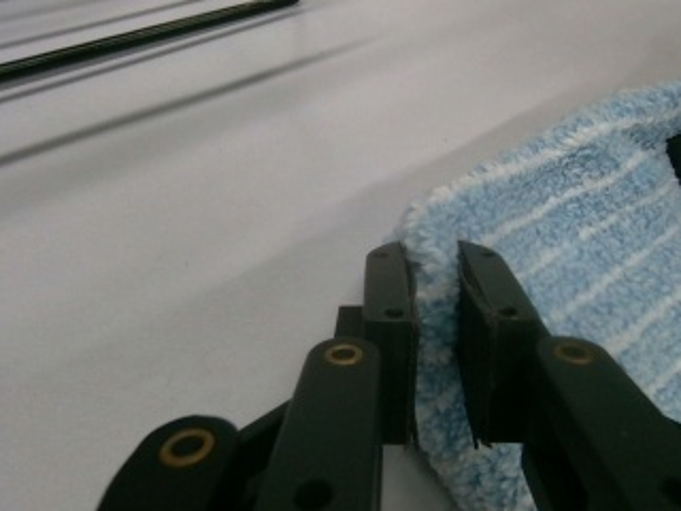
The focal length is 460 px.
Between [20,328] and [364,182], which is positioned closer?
[20,328]

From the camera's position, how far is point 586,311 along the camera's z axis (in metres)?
0.112

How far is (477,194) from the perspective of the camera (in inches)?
4.36

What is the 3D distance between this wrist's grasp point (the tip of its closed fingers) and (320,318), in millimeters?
28

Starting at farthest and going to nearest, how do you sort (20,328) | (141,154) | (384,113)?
(384,113) → (141,154) → (20,328)

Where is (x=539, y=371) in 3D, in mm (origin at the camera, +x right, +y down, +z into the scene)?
(30, 18, 67)

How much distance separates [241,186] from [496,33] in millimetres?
130

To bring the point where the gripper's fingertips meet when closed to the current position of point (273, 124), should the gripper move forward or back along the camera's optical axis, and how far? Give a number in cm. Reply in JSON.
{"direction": "forward", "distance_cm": 3.4}

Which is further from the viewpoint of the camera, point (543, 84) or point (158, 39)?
point (543, 84)

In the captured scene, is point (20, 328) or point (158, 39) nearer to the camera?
point (20, 328)

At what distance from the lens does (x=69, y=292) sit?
0.376ft

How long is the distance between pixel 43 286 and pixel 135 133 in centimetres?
4.9

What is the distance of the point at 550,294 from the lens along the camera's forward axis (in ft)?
0.364

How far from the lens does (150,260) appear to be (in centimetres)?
12.1

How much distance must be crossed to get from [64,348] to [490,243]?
0.332 feet

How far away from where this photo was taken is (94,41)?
0.147 meters

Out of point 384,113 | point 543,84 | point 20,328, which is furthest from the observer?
point 543,84

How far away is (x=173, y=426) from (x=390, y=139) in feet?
0.378

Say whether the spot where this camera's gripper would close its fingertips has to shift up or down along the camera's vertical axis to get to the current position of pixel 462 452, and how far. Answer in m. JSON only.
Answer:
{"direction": "down", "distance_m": 0.030}

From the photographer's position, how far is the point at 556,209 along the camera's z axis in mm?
125

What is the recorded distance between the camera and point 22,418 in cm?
10.2

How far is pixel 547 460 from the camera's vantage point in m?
0.066

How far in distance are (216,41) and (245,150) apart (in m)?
0.045

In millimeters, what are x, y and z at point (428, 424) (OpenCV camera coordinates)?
(17, 33, 89)

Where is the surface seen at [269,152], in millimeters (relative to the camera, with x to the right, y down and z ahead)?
(-21, -31, 142)

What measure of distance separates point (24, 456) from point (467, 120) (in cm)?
15.4

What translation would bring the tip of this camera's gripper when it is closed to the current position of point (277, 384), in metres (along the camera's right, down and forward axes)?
(-0.035, 0.023, 0.001)
